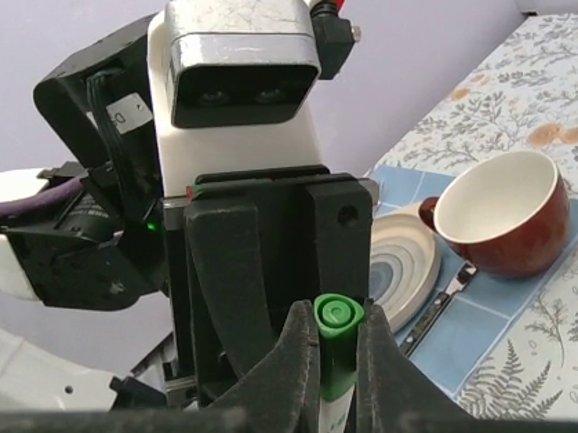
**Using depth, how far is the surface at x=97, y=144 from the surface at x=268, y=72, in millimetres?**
The distance is about 128 millimetres.

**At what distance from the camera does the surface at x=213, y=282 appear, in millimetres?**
The surface at x=213, y=282 sits about 172 millimetres away.

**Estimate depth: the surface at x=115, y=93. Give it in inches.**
Maybe 9.1 inches.

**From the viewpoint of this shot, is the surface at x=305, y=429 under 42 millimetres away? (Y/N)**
N

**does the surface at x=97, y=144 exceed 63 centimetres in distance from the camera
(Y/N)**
N

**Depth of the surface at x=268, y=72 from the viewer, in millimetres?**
The depth is 158 millimetres.

